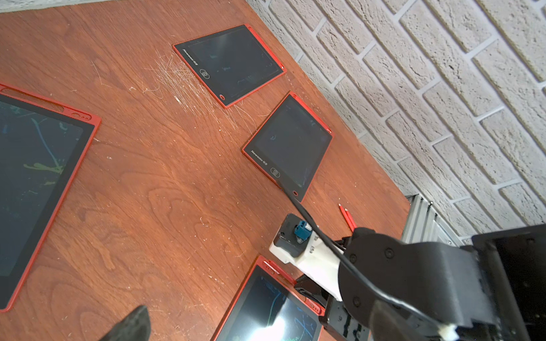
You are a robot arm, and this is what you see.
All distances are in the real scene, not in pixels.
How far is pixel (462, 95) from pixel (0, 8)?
Around 77.4 cm
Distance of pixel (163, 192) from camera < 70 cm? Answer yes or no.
Yes
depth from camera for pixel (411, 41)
Around 47.6 cm
